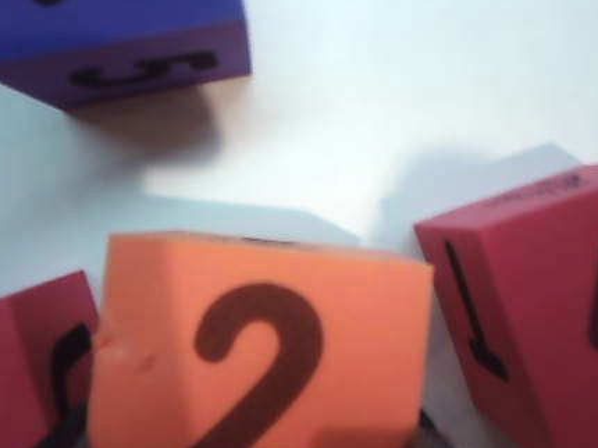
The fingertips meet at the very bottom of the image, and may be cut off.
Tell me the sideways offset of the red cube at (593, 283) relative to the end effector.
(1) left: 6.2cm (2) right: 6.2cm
(2) right: 6.2cm
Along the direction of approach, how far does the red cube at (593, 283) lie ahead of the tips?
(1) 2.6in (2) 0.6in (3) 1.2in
(3) 1.2in
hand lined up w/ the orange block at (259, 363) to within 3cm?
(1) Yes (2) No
(1) Yes
